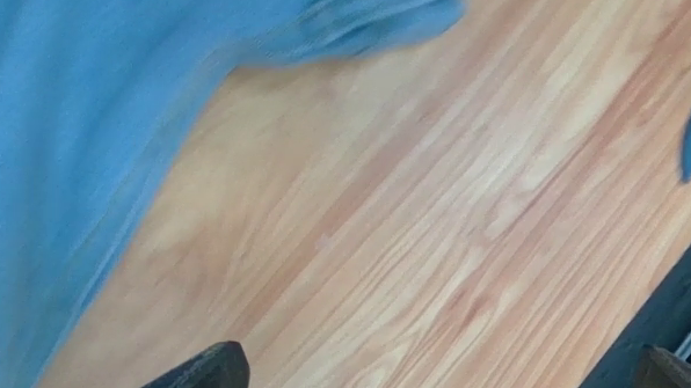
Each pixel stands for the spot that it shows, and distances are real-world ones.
What's the length of the vector from the spot at (625, 136) to the spot at (662, 188)? No need to be exact.
28 millimetres.

How far off is the spot at (412, 339) from the spot at (502, 283)? No need to be exact.
44 millimetres.

What's the spatial distance between the spot at (647, 219) and the spot at (430, 104)? No need to be exact.
106 millimetres.

What distance is the spot at (412, 339) from the camera at? No need to be exact.
299 millimetres.

